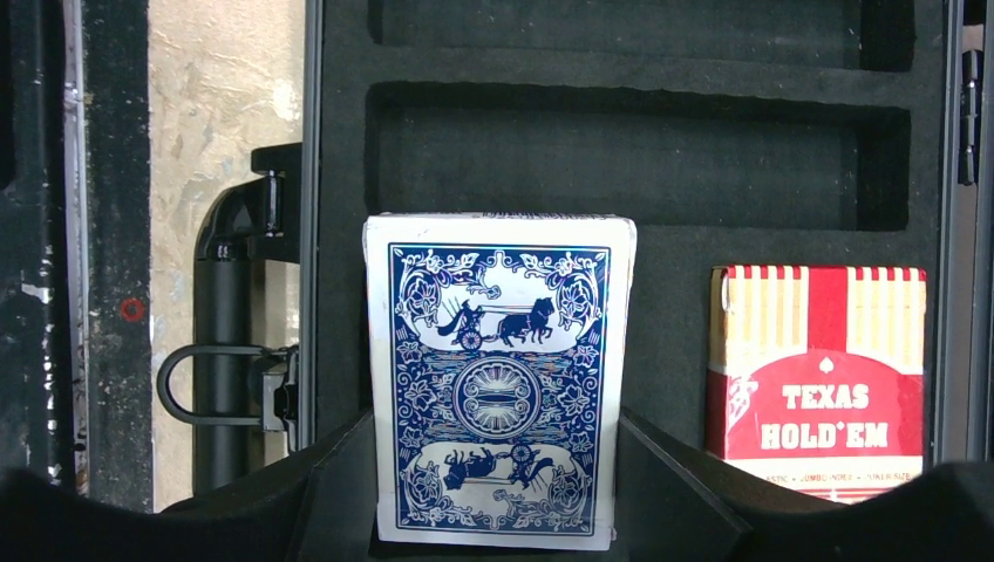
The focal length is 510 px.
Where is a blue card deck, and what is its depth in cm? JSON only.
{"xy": [498, 287], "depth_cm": 12.0}
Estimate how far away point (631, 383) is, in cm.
15.8
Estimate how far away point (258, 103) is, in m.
0.20
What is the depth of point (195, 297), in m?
0.18
